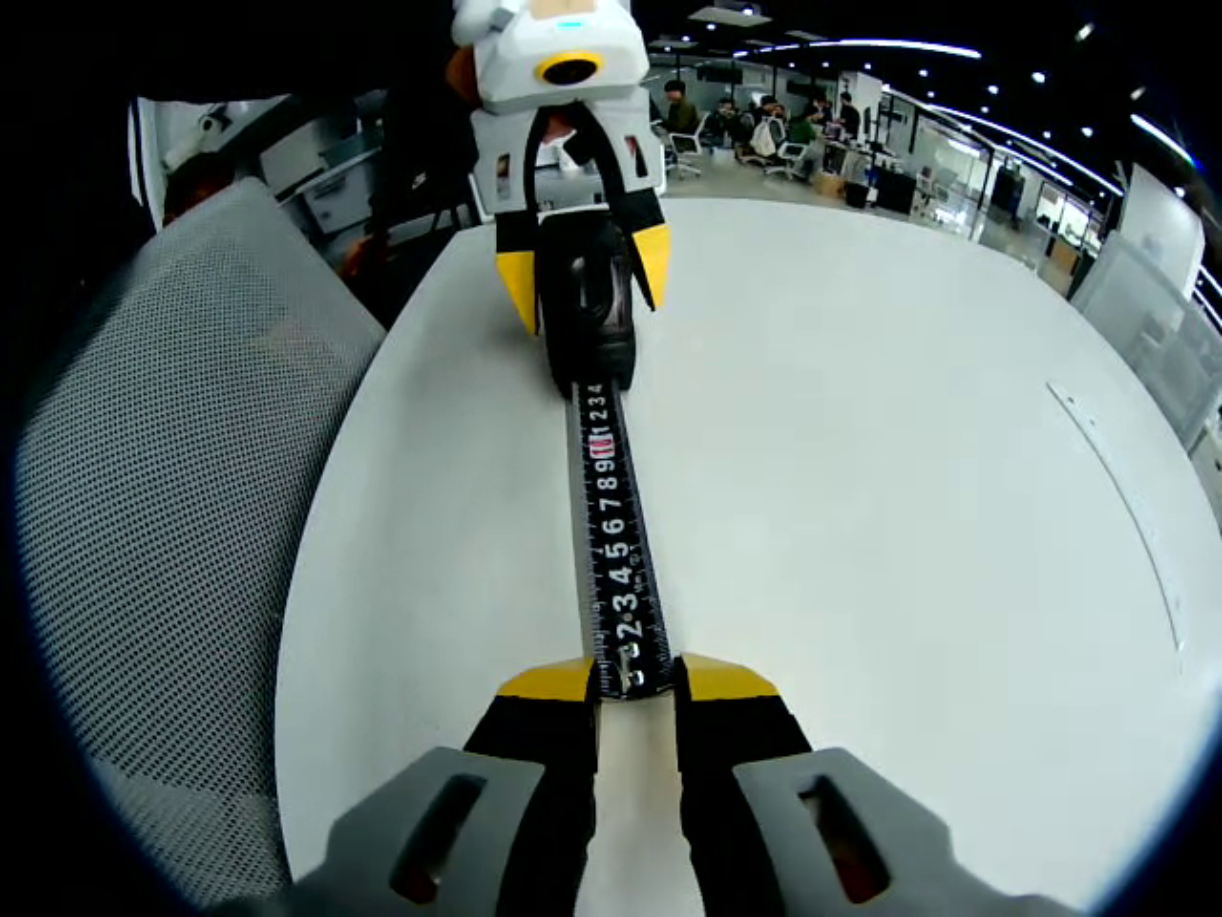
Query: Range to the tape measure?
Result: I'd say 0.125 m.
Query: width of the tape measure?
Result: 0.022 m
